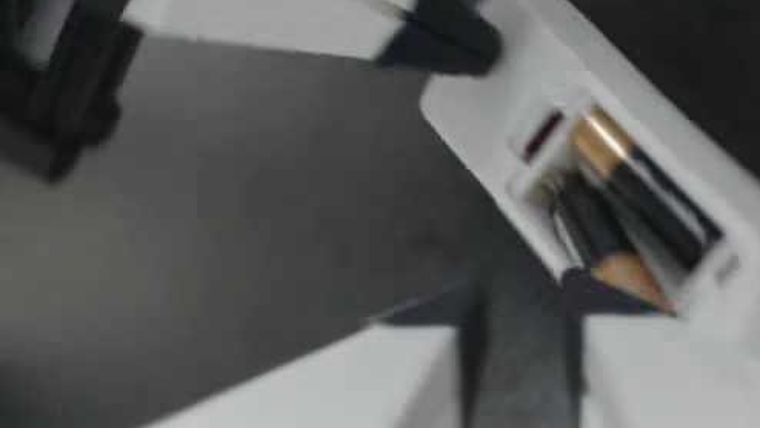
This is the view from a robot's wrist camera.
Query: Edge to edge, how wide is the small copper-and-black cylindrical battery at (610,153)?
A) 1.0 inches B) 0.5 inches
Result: B) 0.5 inches
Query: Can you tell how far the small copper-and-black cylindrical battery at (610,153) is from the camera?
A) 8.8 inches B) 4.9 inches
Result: A) 8.8 inches
